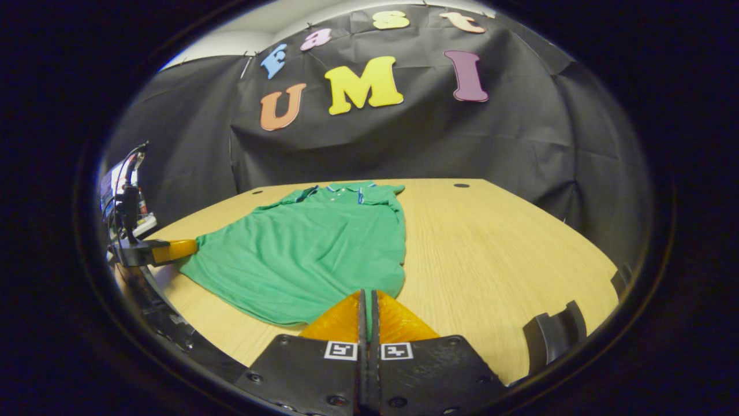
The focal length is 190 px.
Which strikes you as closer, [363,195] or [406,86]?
[363,195]

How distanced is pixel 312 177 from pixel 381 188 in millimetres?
433

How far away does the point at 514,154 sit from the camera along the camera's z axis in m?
0.539

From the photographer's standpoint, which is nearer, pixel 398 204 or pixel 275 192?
pixel 398 204

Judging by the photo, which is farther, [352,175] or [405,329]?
[352,175]

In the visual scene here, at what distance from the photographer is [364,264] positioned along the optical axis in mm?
232

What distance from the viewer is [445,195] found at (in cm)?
49.6

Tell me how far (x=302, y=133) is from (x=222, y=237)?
665 mm

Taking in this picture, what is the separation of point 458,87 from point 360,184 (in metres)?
0.602

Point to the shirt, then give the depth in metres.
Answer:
(306, 248), 0.275 metres

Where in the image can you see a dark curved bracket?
(554, 332)

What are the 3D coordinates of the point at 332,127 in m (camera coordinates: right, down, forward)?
(-0.167, -0.423, 0.722)

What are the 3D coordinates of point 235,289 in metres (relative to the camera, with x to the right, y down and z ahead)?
(-0.175, 0.112, 0.171)

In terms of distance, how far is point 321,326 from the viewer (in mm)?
86

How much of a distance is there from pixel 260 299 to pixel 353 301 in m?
0.126

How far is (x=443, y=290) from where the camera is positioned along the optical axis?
17.2cm

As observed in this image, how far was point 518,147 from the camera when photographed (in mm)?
520

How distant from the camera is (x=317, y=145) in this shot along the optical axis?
765 millimetres

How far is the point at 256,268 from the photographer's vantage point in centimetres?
21.9
